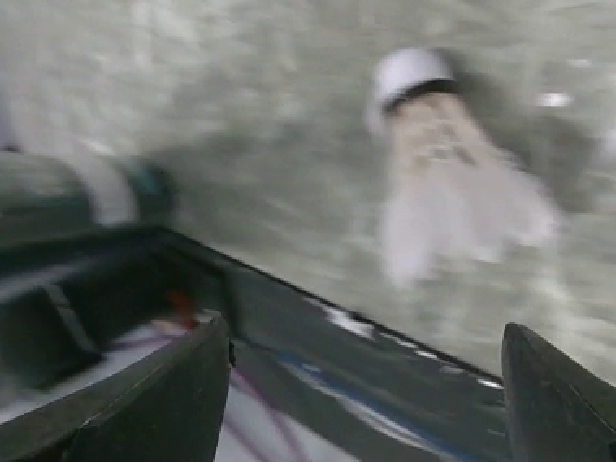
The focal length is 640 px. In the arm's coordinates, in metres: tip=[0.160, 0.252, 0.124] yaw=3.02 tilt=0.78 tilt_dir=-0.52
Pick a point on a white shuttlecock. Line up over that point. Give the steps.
White shuttlecock: pixel (464, 202)
Where the gripper would land: (599, 171)
Error right in the picture ~ -0.023 m
Error up in the picture ~ -0.002 m
Picture right, in the arm's axes = (cos(yaw), sin(yaw)) = (cos(3.02), sin(3.02)) = (-0.993, 0.121)
Picture up, in the arm's axes = (-sin(yaw), cos(yaw)) = (-0.121, -0.993)
Move = error right * picture right + error up * picture up = -0.023 * (-0.993, 0.121) + (-0.002) * (-0.121, -0.993) = (0.023, -0.001) m
New position = tip + move = (0.160, 0.252) + (0.023, -0.001) = (0.183, 0.251) m
Distance to move = sqrt(0.023**2 + (-0.001)**2) = 0.023 m
Lined up to begin with (within 0.02 m)? 0.023 >= 0.02, so no
